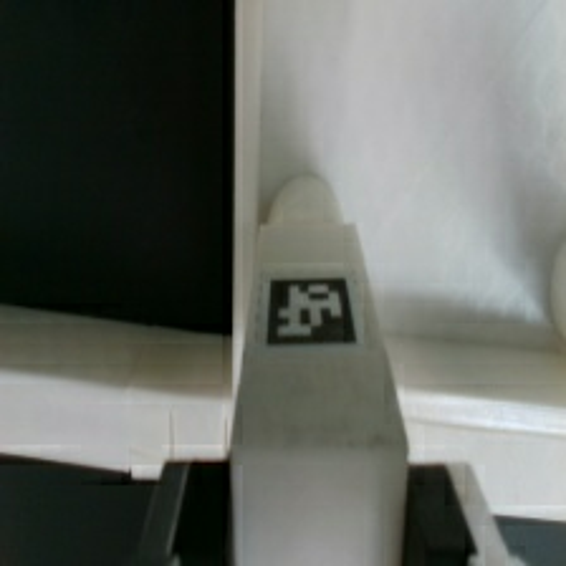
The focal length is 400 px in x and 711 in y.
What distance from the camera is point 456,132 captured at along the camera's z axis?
0.148 metres

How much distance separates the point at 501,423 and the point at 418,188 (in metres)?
0.057

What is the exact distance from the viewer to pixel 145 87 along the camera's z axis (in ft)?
0.485

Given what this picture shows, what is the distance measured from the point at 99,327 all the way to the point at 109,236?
22 millimetres

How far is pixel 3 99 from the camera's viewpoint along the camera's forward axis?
0.149 meters

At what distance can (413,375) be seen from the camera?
14.9cm

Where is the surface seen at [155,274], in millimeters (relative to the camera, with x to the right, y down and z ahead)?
(-54, -1, 163)

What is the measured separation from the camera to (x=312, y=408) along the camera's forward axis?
0.230 feet

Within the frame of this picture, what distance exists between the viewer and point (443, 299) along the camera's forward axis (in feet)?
0.531

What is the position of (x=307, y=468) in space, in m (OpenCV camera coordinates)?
(0.003, 0.018, 0.066)

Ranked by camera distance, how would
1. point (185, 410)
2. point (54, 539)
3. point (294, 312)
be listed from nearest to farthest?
point (294, 312) < point (185, 410) < point (54, 539)

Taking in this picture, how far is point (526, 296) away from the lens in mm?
162

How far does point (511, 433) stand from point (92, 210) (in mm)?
166

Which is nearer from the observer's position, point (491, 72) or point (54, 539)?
point (491, 72)

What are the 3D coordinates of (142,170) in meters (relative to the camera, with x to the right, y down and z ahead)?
(-0.056, -0.023, 0.154)

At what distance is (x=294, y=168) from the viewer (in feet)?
0.496

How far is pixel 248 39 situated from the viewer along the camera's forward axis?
12.5cm

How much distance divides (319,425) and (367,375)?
0.49 inches

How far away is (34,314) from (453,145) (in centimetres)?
17.1

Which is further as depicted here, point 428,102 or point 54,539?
point 54,539

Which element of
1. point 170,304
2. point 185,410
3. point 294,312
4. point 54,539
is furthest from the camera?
point 54,539

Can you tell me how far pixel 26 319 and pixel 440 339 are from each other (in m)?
0.169
